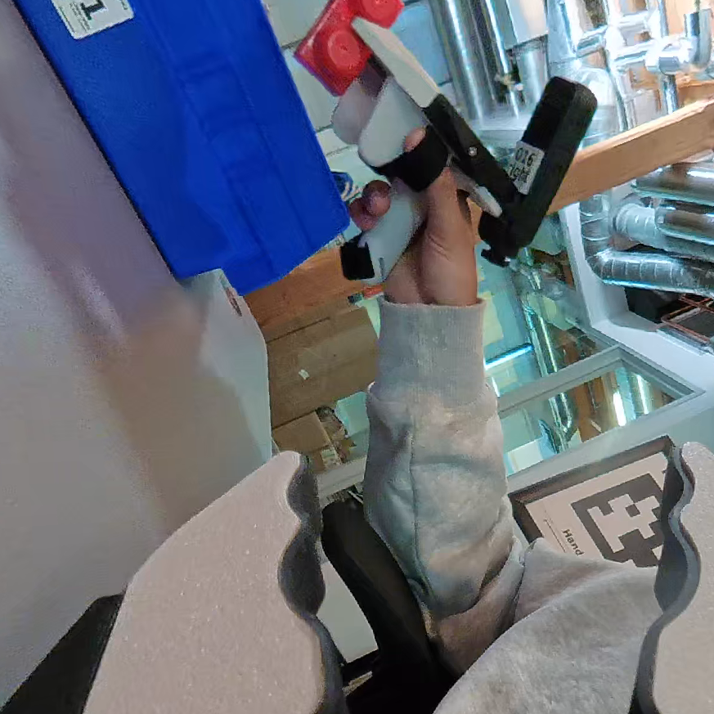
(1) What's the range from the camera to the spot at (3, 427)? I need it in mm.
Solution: The camera is 164mm from the spot at (3, 427).
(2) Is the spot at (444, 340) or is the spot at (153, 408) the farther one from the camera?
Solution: The spot at (444, 340) lies farther out.
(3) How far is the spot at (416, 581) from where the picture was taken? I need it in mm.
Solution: 456mm or so.
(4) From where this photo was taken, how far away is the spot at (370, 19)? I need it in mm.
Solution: 431mm.
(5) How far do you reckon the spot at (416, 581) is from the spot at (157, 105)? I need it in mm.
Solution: Somewhere around 318mm.
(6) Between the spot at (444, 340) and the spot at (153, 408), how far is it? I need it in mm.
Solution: Estimated: 239mm.
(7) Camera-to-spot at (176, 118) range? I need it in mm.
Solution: Close to 391mm.
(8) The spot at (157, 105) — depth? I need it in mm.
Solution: About 389mm.
